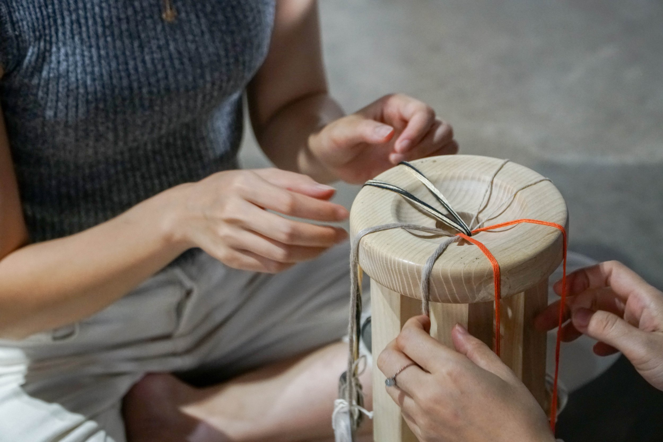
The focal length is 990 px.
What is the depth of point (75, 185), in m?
1.24
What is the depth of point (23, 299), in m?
1.12
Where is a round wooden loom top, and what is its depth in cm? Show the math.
Position in the image: (461, 256)
Edge pixels: (352, 232), (565, 226)
Span in the image = sqrt((565 - 352)**2 + (232 - 226)**2) = 213 px
Real span ~ 20.0 cm
Depth = focal length * real span / span in the image = 990 * 20.0 / 213 = 93.0 cm
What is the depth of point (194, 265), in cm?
129.9
